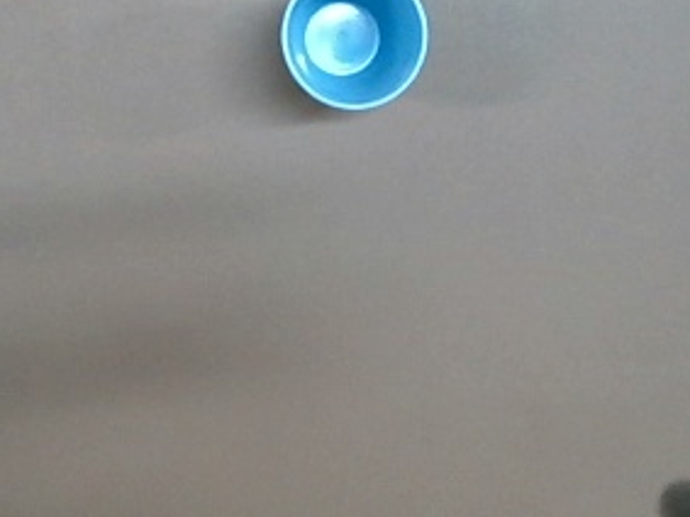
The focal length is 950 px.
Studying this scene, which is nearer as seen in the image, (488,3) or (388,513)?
(488,3)

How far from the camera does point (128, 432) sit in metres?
0.657

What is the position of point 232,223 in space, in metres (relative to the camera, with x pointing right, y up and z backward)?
(-0.076, 0.024, -0.630)

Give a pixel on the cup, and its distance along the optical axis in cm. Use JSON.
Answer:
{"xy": [354, 32], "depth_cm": 59.5}

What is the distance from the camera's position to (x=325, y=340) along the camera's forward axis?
25.64 inches

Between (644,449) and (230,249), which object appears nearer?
(230,249)

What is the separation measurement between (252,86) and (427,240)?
0.156 meters

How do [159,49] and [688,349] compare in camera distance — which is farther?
[688,349]

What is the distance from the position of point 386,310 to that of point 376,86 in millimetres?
158

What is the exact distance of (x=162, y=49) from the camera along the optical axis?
60.3 cm

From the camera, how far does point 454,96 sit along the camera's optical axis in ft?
2.038

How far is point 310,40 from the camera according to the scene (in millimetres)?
596

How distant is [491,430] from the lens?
2.205ft

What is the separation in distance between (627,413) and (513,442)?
0.267 ft

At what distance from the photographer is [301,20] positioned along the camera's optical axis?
57.7 cm

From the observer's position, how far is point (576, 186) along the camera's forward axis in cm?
63.8

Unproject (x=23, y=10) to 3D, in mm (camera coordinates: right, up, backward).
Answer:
(-209, 161, -591)

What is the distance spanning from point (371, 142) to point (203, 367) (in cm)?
19.2
